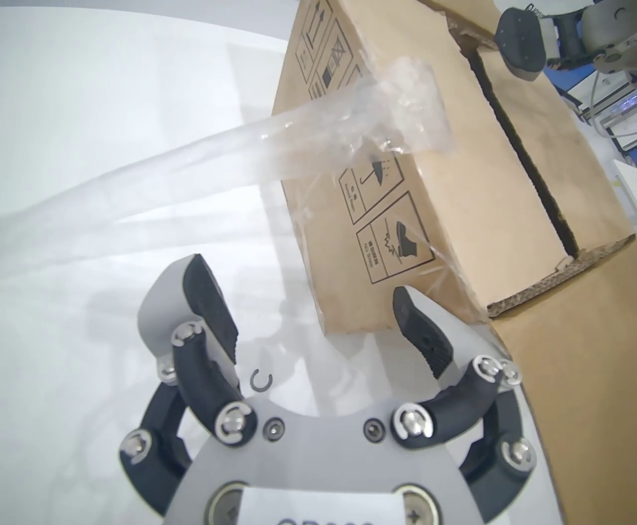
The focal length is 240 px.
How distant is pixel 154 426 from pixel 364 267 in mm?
124

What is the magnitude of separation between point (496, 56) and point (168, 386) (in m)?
0.37

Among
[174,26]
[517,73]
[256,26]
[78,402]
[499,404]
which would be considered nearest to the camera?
[499,404]

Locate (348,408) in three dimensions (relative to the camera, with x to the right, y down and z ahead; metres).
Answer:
(0.022, 0.135, 0.217)

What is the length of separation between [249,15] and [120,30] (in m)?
0.19

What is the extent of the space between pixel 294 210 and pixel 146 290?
0.477ft

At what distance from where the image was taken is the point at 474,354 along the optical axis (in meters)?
0.08

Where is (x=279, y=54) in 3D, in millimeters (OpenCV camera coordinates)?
(-64, -292, 320)

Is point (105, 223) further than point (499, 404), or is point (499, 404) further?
point (105, 223)

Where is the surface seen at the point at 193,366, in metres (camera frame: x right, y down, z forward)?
(-0.039, 0.031, 0.069)

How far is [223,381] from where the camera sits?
0.227 ft

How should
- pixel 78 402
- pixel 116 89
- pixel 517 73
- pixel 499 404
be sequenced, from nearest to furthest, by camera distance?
pixel 499 404 < pixel 78 402 < pixel 517 73 < pixel 116 89

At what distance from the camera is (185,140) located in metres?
0.23

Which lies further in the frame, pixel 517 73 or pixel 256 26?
pixel 256 26

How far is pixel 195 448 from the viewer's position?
16.8 cm

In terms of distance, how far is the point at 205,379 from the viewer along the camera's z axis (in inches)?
2.61

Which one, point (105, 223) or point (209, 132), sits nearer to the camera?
point (105, 223)

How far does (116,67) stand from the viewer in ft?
0.74

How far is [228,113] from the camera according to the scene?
0.26 metres

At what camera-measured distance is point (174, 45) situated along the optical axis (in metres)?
0.26

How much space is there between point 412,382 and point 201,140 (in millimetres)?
329

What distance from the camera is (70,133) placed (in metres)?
0.19
